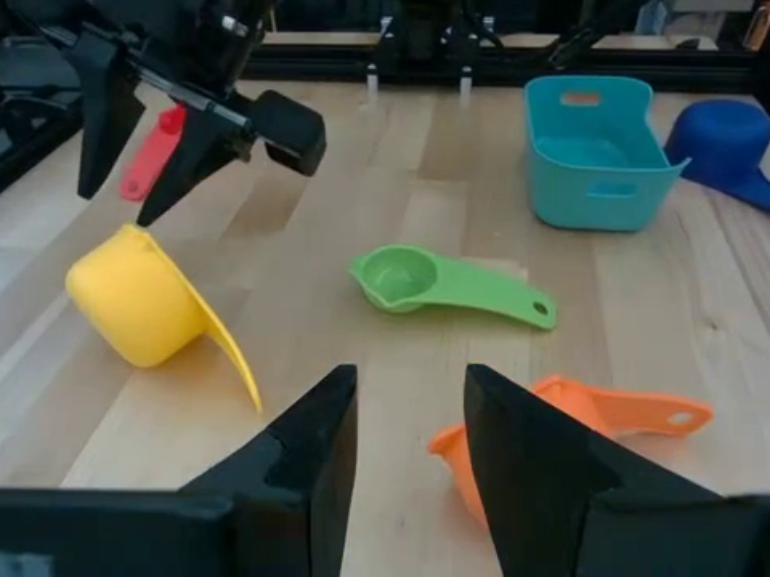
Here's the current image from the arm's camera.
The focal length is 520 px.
1. In a copy of this image mirrored top-to-bottom, is the yellow cup at pixel [133, 294] to the right or left of the light blue cup at pixel [603, 175]?
A. left
B. right
A.
2. If the picture were mirrored vertically, on which side of the yellow cup at pixel [133, 294] would the light blue cup at pixel [603, 175] show up, left or right?
A. left
B. right
B.
